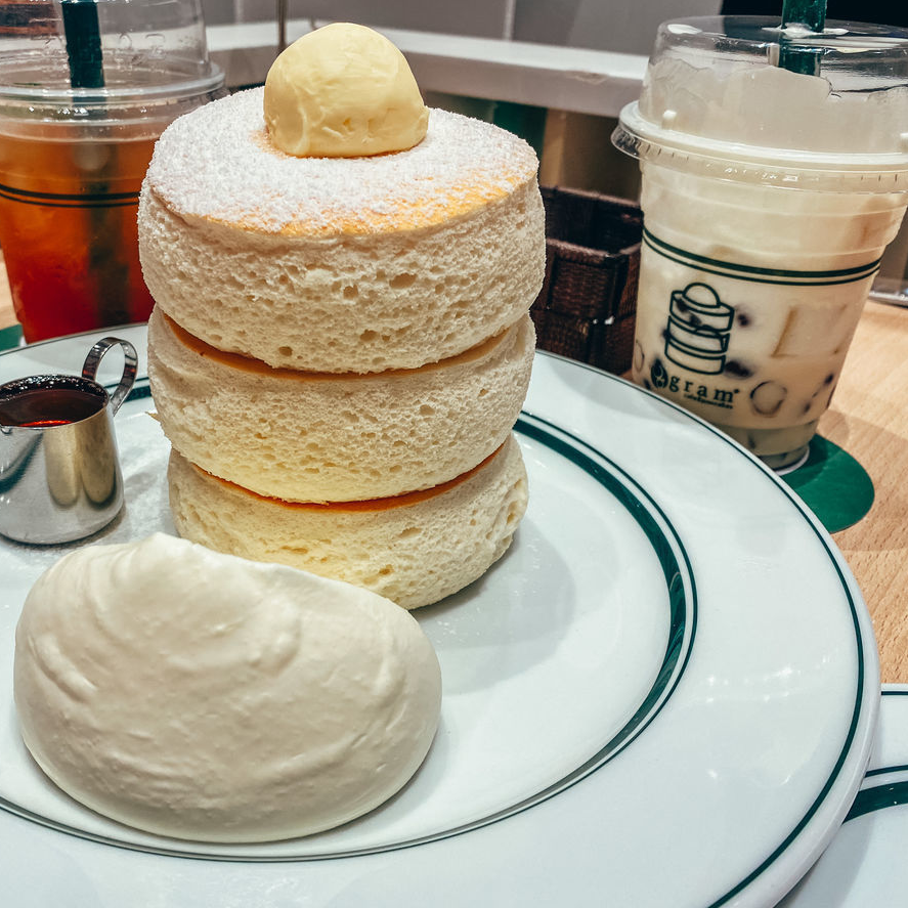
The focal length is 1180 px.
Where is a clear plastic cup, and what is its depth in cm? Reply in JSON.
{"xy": [774, 210], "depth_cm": 34.1}
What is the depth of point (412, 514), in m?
0.310
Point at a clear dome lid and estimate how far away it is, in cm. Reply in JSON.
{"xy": [797, 103], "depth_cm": 33.2}
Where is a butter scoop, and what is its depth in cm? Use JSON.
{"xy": [343, 96], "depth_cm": 28.8}
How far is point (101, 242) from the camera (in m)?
0.414
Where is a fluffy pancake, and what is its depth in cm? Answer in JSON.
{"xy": [340, 243], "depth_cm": 27.2}
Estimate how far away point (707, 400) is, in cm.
37.9
